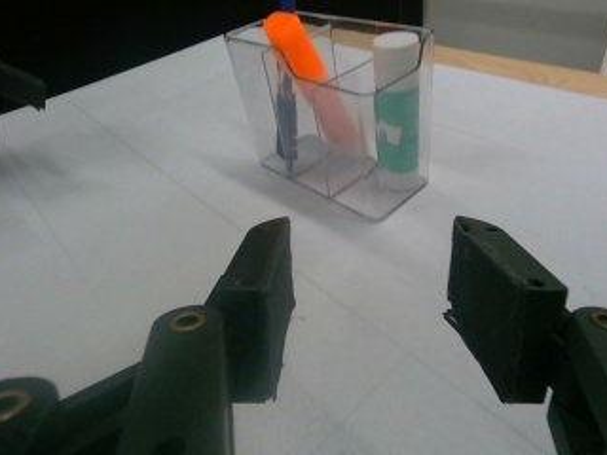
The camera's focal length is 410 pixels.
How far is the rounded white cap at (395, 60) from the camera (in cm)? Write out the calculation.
Actual size ~ 2.4 cm
Edge pixels: (374, 60), (418, 60)
Size in the image = 418 - 374 = 44 px
Depth = focal length * actual size / size in the image = 410 * 2.4 / 44 = 22.4 cm
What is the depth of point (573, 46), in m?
1.469
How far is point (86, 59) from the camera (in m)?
1.018
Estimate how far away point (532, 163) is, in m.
0.289
